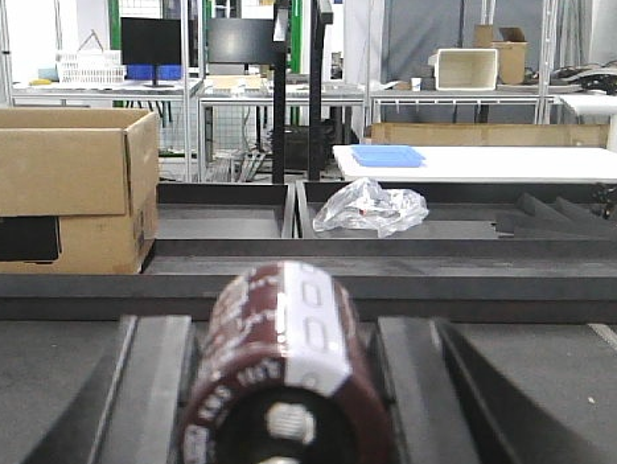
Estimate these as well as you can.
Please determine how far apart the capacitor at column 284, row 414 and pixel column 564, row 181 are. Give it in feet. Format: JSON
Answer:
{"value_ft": 6.6}
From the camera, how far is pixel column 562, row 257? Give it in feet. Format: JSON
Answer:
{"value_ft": 4.3}
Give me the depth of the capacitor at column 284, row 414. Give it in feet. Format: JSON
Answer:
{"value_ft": 0.3}
